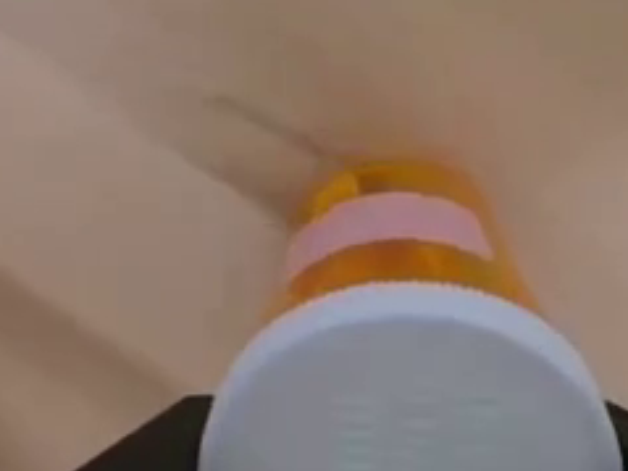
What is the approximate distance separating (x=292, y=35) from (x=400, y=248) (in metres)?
0.055

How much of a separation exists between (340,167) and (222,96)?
23mm

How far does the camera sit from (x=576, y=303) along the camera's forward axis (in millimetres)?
154

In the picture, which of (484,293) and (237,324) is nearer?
(484,293)

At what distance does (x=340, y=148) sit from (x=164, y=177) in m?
0.032

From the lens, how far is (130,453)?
0.278ft

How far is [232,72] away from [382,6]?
0.089 feet

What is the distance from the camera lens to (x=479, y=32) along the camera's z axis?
0.138 metres

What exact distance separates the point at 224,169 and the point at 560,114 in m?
0.058

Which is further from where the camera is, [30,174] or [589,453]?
[30,174]

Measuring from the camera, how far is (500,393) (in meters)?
0.083

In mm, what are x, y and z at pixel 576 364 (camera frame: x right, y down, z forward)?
(26, 13, 84)

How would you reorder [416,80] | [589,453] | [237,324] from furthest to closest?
1. [237,324]
2. [416,80]
3. [589,453]

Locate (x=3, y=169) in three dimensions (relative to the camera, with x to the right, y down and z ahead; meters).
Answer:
(-0.056, -0.012, 0.155)

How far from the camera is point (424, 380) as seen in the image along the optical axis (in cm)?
8.3

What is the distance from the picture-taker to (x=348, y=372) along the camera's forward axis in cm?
8.4

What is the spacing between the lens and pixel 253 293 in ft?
0.523

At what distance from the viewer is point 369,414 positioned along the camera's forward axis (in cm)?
8.4

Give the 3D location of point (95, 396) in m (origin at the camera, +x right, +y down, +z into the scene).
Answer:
(-0.044, 0.033, 0.172)

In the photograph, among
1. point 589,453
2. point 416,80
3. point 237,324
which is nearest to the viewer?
point 589,453

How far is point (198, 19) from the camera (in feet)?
0.463
